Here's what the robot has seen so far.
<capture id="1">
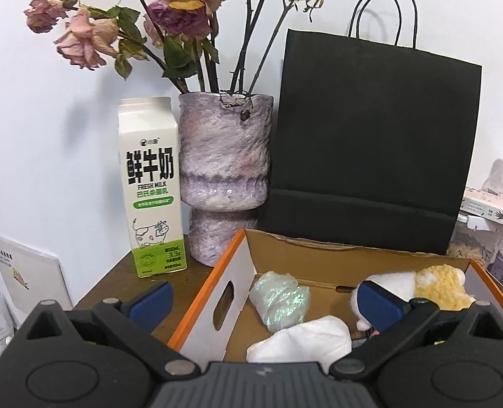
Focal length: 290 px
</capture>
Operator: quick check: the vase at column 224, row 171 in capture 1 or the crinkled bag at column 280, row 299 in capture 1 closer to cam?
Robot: the crinkled bag
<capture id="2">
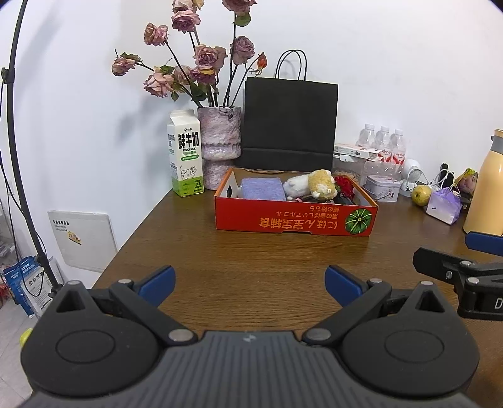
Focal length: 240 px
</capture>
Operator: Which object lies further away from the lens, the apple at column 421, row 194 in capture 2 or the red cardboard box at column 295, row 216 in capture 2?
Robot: the apple
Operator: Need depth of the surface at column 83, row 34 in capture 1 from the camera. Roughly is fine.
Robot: 215 millimetres
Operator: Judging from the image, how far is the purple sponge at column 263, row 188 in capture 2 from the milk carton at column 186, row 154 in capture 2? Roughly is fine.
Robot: 224 millimetres
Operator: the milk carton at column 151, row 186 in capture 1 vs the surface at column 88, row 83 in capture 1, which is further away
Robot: the surface at column 88, row 83 in capture 1
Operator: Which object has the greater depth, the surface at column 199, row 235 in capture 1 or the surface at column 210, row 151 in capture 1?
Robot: the surface at column 199, row 235 in capture 1
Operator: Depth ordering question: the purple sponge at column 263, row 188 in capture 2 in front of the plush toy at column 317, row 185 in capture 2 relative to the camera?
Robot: no
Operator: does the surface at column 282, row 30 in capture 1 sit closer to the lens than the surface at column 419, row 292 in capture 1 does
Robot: no
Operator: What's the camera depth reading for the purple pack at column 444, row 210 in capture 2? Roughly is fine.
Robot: 516 millimetres
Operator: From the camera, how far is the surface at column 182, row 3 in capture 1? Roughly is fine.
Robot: 214 millimetres
